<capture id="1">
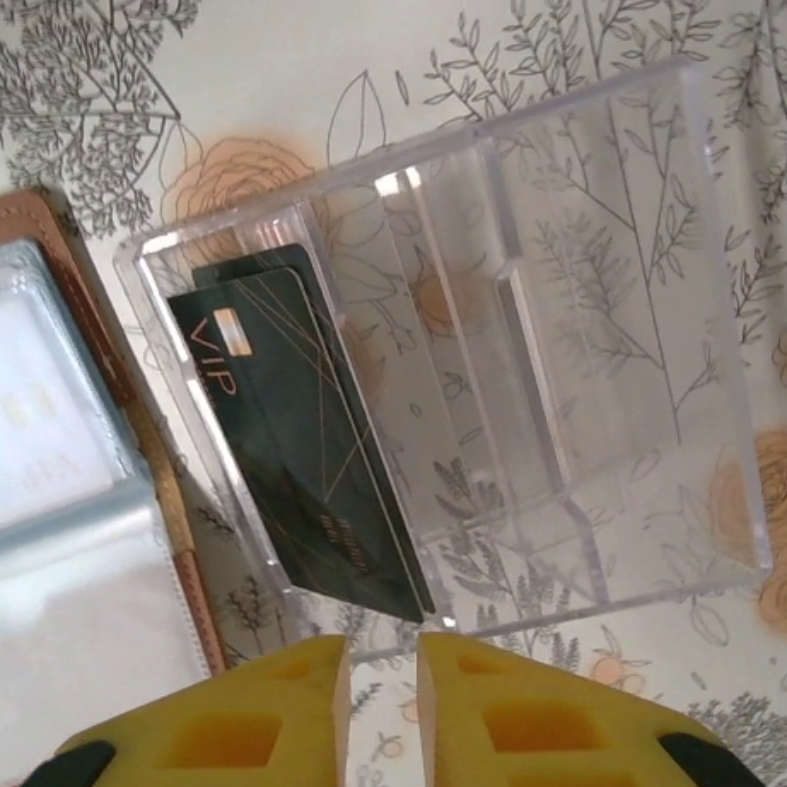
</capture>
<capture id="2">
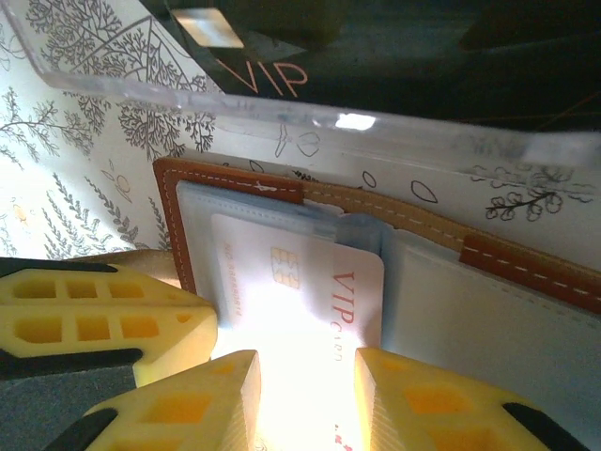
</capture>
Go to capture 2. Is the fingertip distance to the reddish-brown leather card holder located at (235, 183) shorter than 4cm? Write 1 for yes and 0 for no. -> 0
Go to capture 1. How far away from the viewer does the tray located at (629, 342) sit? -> Approximately 18.5cm
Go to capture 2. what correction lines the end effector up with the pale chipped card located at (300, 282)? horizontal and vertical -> 0.2cm left / 1.6cm up
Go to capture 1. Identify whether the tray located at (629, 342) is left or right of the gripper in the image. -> Right
